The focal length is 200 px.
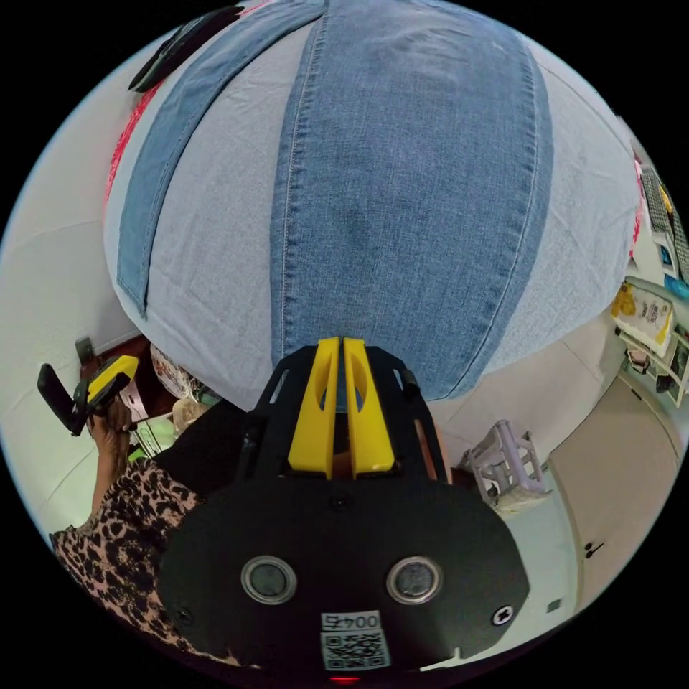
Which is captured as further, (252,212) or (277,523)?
(252,212)

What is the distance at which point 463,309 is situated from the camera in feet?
0.52

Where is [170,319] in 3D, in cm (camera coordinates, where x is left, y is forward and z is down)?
(29.7, 27.3, -5.3)

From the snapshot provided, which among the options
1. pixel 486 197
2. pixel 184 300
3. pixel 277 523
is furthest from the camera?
pixel 184 300

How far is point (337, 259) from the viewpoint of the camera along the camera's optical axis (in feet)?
0.57

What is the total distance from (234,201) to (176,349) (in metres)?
0.28

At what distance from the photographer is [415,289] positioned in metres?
0.17

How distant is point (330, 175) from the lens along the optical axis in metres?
0.14

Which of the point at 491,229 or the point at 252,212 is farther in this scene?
the point at 252,212

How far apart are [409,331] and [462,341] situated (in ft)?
0.17

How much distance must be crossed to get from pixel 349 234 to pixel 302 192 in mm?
62

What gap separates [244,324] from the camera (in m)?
0.23

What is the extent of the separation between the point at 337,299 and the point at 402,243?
0.08 m

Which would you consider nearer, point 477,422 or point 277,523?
point 277,523

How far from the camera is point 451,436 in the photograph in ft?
4.12

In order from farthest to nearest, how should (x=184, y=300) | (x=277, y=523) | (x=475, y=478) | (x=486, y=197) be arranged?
(x=475, y=478)
(x=184, y=300)
(x=486, y=197)
(x=277, y=523)

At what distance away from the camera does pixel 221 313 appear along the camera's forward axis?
23.5cm

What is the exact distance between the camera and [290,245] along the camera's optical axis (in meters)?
0.17

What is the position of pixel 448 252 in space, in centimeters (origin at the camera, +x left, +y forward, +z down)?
(-9.1, 14.6, -8.2)

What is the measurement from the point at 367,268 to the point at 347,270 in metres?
0.02

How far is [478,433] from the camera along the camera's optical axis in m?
1.18

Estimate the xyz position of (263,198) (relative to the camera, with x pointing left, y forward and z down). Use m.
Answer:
(0.080, 0.165, -0.156)

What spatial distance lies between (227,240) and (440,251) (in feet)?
0.74
